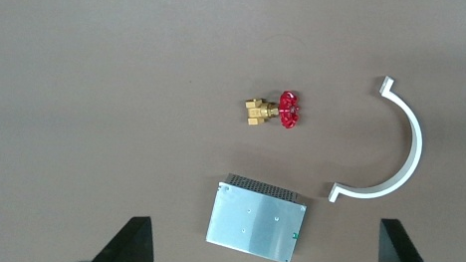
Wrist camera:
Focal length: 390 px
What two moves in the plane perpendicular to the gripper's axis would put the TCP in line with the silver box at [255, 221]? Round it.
Left by 2 in, down by 6 in.
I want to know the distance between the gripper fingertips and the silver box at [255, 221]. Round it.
16 in.
